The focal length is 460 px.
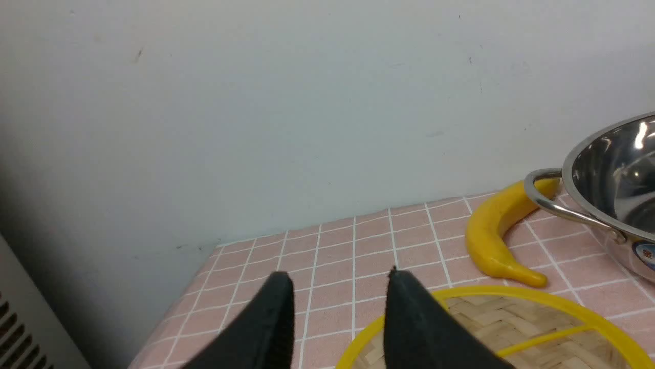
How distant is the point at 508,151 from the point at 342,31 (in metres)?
0.236

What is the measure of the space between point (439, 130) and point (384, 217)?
12.3cm

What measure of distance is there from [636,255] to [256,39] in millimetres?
396

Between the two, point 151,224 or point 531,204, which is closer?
point 531,204

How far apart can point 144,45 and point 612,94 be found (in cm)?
51.3

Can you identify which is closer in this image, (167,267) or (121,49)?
(121,49)

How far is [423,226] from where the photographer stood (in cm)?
52.4

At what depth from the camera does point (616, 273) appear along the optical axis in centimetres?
38.1

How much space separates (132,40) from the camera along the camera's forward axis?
19.67 inches

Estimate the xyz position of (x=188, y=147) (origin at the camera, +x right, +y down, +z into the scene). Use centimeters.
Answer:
(-17.0, -5.2, 55.8)

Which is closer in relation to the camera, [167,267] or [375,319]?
[375,319]

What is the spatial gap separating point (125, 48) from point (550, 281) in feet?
1.581

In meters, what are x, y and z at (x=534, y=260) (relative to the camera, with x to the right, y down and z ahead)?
(0.186, 0.064, 0.422)

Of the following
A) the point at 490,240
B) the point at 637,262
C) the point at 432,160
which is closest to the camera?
the point at 637,262

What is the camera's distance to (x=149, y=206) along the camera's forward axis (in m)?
0.604

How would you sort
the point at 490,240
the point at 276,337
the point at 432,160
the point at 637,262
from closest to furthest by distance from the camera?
the point at 276,337 < the point at 637,262 < the point at 490,240 < the point at 432,160

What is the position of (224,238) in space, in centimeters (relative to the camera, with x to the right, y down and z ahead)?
(-14.0, 6.5, 62.1)

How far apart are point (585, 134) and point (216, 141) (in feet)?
1.397

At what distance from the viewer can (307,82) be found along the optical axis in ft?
1.673

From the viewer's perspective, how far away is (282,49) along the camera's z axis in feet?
1.619

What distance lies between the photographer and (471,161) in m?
0.546

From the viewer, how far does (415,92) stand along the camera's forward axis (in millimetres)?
510

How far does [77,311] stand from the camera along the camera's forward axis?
0.704m
